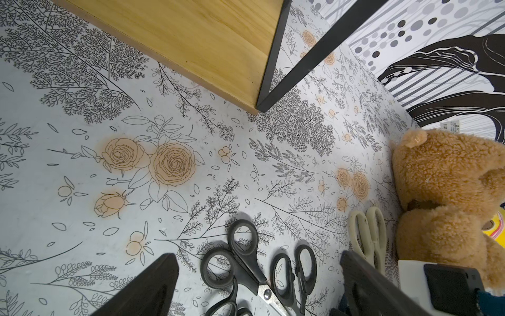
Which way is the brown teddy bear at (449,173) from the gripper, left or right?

Right, no doubt.

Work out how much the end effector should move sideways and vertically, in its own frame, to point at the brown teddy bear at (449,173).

Shift 11.3 in right and 1.9 in down.

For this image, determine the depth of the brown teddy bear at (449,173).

Its depth is about 10.3 in.

